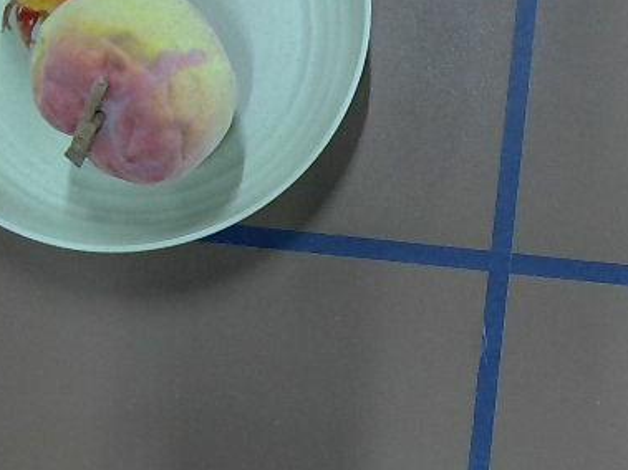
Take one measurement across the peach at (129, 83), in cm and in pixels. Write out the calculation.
Real size ≈ 6.5 cm
Opposite edges: (92, 124), (196, 12)
Apparent size = √((196 − 92)² + (124 − 12)²) = 153 px
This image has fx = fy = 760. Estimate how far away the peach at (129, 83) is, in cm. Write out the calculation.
Distance from the camera = focal length × real size / apparent size = 760 × 6.5 / 153 = 32.3 cm
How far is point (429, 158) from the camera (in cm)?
38.8
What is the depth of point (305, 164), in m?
0.354
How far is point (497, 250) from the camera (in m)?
0.385
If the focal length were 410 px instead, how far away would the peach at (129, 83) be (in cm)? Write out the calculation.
Distance from the camera = focal length × real size / apparent size = 410 × 6.5 / 153 = 17.4 cm
